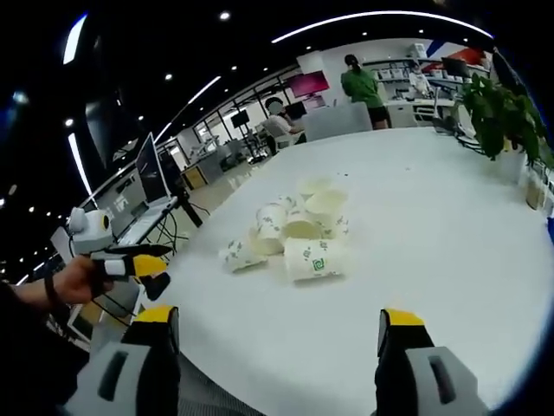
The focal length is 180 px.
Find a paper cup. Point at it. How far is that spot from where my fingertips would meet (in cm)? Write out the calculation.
Where the fingertips would meet: at (292, 297), depth: about 12.8 cm
Paper cup: at (310, 259), depth: about 25.0 cm
Forward = object depth - fingertip depth = 25.0 - 12.8 = 12.2 cm
Right of the fingertips: about 3.4 cm
Down from the fingertips: about -0.4 cm
Straight-line distance = sqrt(forward^2 + right^2 + down^2) = sqrt(12.2^2 + 3.4^2 + (-0.4)^2) = 12.7 cm
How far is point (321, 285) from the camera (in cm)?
26.9
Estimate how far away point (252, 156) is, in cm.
468.0
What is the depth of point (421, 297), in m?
0.174
